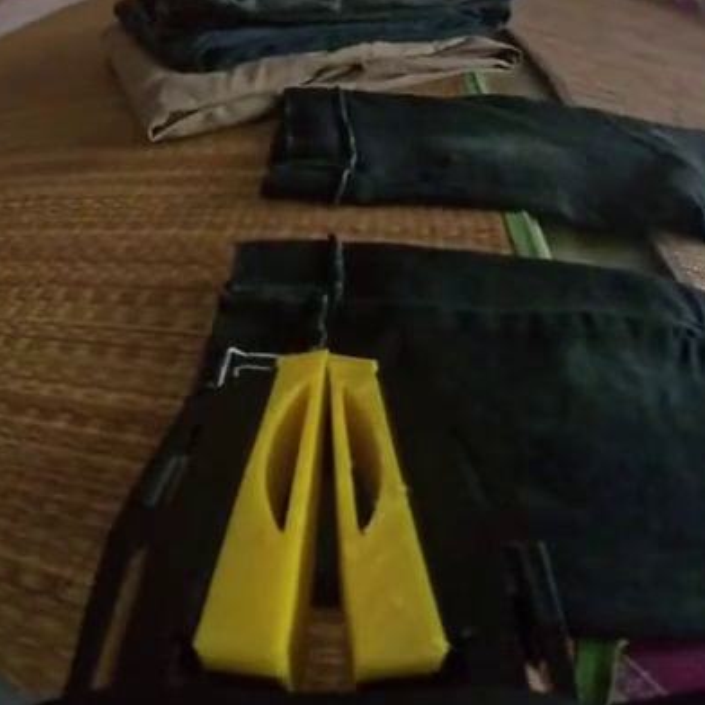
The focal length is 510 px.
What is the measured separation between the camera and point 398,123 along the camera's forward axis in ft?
1.278

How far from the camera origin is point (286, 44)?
1.402 feet

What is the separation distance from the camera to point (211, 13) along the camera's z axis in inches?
15.34

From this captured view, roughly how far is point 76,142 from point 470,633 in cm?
48.8

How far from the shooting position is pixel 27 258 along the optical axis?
0.289 metres

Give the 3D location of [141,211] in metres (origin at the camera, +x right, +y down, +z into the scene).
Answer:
(-0.143, -0.096, 0.321)

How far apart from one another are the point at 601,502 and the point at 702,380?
106mm

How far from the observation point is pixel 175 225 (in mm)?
308

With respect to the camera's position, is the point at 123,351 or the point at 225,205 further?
the point at 225,205

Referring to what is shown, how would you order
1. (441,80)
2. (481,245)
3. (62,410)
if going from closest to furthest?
(62,410), (481,245), (441,80)

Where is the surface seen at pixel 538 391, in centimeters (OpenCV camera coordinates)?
(8.1, 1.7, 21.3)

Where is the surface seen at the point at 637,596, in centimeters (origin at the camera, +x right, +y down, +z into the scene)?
(10.9, 9.2, 16.4)

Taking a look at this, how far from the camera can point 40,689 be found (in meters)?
0.133

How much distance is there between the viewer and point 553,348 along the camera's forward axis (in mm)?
228

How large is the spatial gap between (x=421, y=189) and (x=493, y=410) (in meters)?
0.183

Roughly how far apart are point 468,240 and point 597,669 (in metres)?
0.242

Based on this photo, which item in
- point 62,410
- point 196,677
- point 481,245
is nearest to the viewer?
point 196,677

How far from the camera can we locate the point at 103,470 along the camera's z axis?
0.190 metres

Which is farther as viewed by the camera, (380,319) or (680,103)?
(680,103)

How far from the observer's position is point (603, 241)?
0.335 metres

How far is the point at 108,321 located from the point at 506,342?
0.199 m

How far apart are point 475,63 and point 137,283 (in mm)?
454

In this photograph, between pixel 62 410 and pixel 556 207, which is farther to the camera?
pixel 556 207
